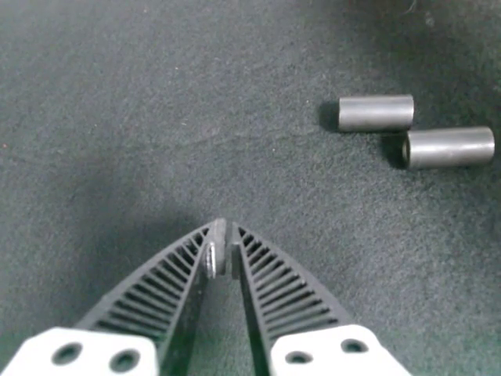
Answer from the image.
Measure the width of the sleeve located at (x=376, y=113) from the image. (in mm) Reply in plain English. About 17 mm, judging by the image.
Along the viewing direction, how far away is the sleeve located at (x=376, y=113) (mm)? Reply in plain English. Depth: 170 mm.
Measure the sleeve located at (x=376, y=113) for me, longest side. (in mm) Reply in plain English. I'd put the sleeve located at (x=376, y=113) at 35 mm.
